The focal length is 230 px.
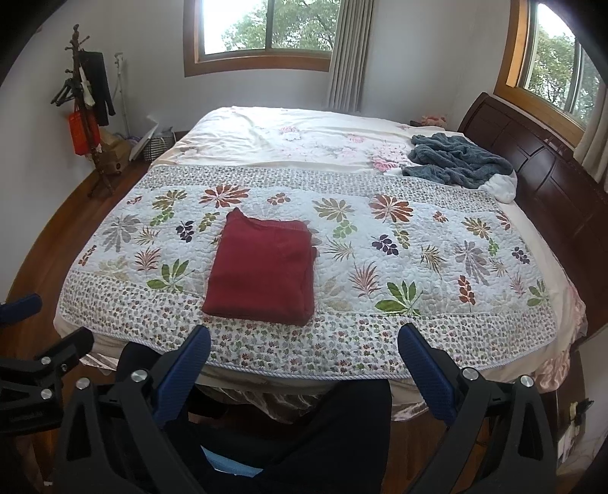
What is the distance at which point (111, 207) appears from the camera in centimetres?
151.4

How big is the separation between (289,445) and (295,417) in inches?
11.62

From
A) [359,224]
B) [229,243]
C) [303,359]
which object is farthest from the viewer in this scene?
[359,224]

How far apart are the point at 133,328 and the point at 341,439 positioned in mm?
499

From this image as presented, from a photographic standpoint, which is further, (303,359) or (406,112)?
(406,112)

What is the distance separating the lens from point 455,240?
680 millimetres

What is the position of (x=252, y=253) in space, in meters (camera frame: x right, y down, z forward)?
(-0.123, -0.015, 0.550)

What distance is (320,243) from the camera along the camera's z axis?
25.72 inches

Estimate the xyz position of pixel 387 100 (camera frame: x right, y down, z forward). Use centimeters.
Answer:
(79.0, -150.4, 172.5)

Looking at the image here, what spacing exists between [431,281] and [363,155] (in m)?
0.747

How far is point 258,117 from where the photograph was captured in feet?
4.388

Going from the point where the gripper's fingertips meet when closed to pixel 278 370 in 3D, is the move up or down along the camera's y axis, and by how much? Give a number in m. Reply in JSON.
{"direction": "down", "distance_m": 0.182}

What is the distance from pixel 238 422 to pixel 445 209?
3.873ft

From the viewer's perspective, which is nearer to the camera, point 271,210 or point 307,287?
point 307,287

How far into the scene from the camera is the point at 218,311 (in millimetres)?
475

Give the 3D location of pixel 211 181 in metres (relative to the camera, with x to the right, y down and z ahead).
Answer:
(-0.363, -0.304, 0.825)

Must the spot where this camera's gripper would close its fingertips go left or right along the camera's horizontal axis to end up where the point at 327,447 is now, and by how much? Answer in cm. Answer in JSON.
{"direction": "right", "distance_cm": 4.1}

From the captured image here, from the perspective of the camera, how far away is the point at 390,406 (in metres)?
0.372

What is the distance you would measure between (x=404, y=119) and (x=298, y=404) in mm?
2425

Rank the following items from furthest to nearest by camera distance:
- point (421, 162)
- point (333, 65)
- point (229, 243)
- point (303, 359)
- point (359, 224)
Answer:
point (333, 65) → point (421, 162) → point (359, 224) → point (229, 243) → point (303, 359)

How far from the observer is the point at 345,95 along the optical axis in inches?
67.44

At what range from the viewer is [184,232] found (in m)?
0.630

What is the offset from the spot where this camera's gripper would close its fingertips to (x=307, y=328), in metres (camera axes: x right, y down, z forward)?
(0.006, 0.111, 0.360)

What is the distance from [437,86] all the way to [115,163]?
338.8 cm

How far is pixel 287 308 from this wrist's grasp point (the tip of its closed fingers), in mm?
361

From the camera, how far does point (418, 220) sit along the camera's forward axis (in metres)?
0.737

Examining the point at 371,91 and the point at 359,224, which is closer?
the point at 359,224
